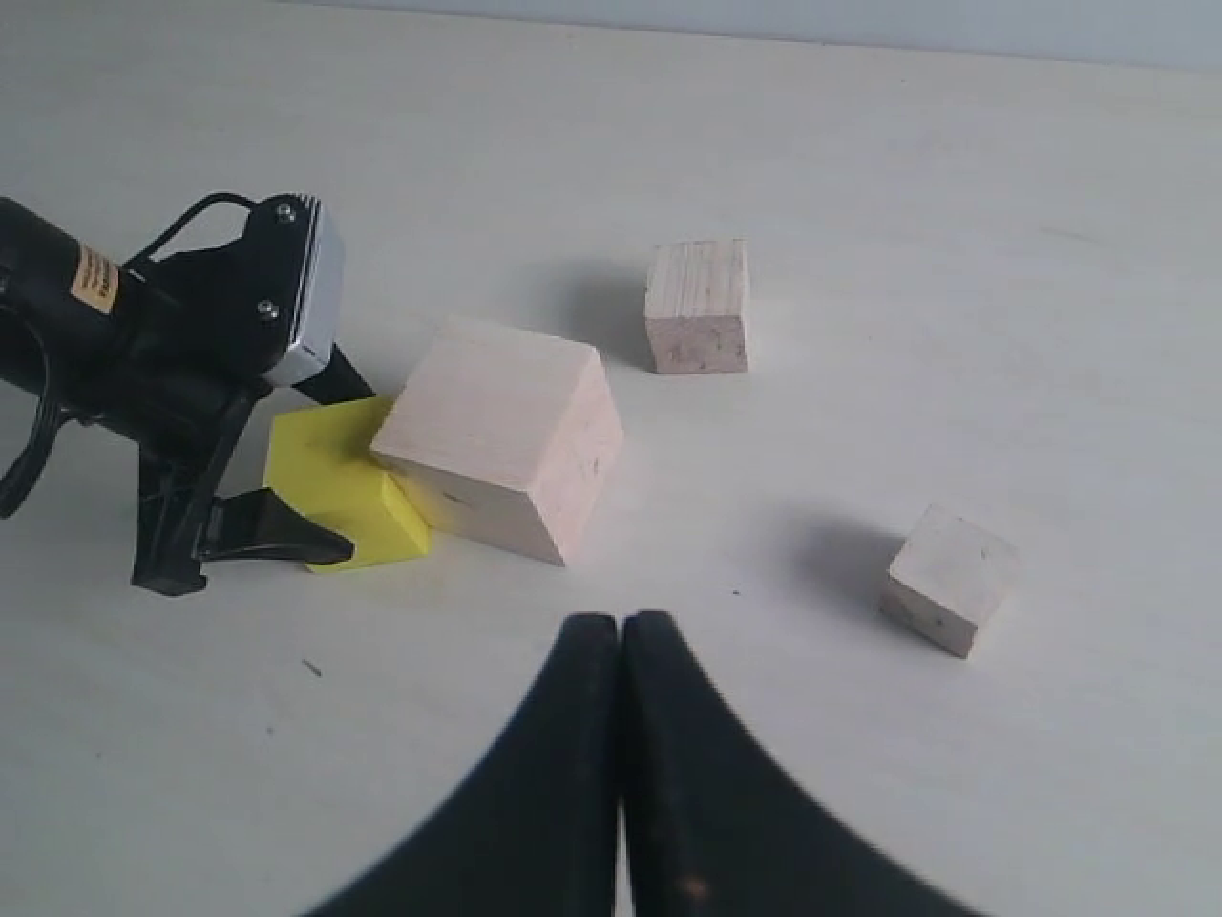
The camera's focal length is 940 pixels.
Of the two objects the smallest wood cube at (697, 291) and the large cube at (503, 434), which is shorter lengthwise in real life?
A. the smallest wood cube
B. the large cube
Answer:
A.
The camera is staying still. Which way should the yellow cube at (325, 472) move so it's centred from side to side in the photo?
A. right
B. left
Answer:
A.
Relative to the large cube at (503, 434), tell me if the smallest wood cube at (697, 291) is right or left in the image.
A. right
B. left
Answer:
A.
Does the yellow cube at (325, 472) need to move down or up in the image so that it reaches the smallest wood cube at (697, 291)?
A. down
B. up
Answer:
B.
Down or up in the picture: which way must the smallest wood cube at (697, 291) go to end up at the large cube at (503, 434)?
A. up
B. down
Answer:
B.
